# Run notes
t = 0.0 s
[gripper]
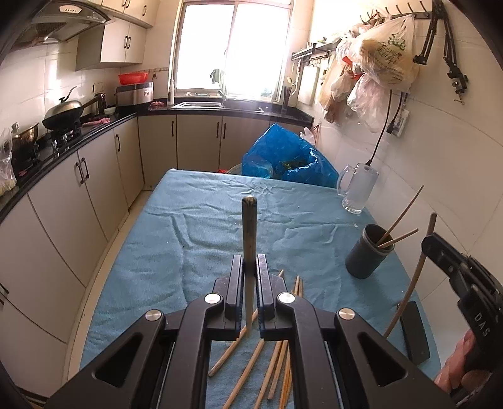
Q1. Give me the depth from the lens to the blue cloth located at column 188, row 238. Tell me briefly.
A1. Looks like 39.0 centimetres.

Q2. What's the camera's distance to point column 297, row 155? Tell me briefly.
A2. About 88.7 centimetres.

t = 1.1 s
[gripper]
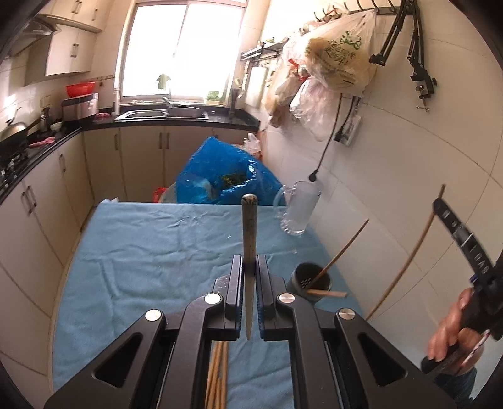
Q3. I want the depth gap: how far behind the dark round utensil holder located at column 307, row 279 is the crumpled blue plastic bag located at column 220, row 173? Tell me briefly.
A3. 48.5 centimetres more distance.

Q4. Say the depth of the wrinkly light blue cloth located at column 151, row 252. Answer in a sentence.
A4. Its depth is about 41.1 centimetres.

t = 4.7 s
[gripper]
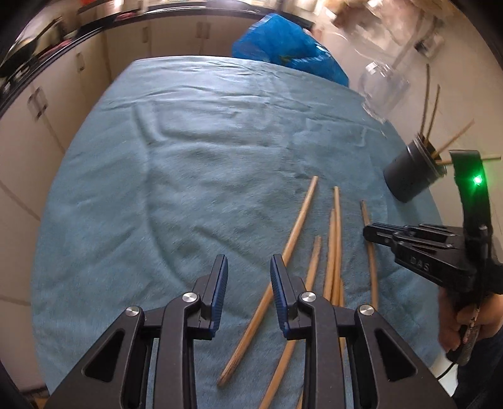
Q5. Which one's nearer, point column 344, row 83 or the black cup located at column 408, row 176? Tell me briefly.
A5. Closer: the black cup located at column 408, row 176

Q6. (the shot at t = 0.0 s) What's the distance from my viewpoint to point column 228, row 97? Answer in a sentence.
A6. It's about 158.5 centimetres away.

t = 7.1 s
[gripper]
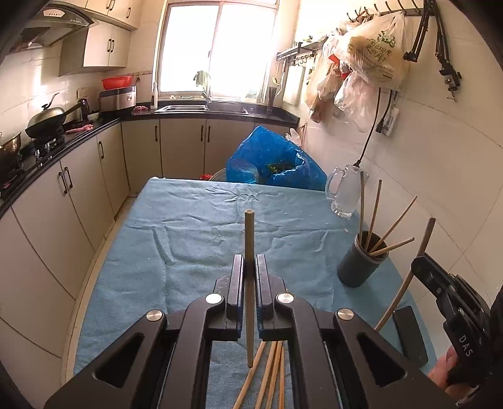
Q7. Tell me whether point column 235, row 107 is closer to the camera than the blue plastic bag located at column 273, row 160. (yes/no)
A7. no

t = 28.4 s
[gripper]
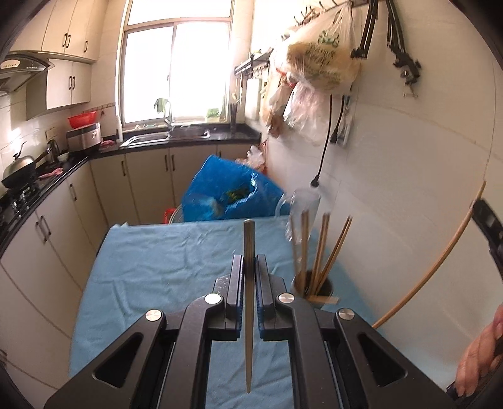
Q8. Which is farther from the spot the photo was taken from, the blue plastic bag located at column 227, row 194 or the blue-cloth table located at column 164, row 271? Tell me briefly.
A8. Looks like the blue plastic bag.

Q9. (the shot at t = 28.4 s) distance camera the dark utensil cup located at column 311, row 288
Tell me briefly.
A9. Roughly 35.0 centimetres.

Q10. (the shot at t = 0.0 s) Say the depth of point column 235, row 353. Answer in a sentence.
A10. It's about 22.4 centimetres away.

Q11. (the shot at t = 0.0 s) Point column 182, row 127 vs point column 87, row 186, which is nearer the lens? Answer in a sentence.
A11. The nearer one is point column 87, row 186.

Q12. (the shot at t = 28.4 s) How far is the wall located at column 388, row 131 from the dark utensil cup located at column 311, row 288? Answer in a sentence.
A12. It comes to 45.1 centimetres.

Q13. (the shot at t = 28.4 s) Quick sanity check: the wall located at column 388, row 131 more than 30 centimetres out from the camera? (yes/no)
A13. yes

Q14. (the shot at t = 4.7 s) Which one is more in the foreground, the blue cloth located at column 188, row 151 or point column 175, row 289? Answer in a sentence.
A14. Pretty sure it's point column 175, row 289.

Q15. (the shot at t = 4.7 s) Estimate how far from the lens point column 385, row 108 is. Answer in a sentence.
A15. That's 35.6 centimetres.

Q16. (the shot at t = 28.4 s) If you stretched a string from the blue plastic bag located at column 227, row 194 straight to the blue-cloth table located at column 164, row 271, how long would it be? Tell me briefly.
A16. Around 52.5 centimetres, point to point.

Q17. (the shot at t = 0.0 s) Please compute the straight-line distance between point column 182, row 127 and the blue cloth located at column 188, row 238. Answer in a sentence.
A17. That's roughly 126.8 centimetres.

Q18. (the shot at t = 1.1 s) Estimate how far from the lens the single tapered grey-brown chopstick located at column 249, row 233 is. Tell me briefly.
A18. 10.4 centimetres from the camera.

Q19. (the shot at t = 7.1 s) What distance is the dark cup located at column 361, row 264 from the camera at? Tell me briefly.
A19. About 31.2 centimetres.

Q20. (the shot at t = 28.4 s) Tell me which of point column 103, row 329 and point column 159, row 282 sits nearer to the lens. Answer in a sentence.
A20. Point column 103, row 329 is closer.

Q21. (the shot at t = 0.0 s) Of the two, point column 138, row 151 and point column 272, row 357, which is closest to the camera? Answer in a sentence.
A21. Point column 272, row 357 is closest.

